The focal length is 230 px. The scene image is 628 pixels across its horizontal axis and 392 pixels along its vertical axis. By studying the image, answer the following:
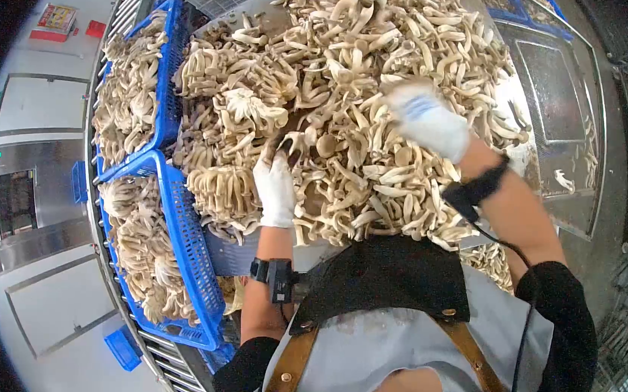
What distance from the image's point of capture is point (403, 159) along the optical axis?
42.6cm

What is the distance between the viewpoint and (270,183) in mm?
360

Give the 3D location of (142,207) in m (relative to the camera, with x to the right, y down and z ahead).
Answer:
(-0.517, 0.030, 0.558)

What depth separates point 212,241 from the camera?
65.2 centimetres

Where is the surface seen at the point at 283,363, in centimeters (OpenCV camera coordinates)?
(-3.4, 16.9, 18.9)

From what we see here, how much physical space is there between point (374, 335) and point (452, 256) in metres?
0.386

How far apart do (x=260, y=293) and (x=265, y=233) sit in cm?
9.8

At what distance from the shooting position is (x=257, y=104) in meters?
0.430

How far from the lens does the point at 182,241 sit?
0.507 metres

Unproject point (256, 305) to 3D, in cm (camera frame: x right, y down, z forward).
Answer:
(-9.4, 17.2, 33.0)

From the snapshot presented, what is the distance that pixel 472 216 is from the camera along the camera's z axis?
0.278 m

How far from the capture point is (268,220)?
1.187ft

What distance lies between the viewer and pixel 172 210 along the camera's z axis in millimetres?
500

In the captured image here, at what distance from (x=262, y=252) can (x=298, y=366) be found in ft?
0.673

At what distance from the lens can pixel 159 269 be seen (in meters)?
0.524
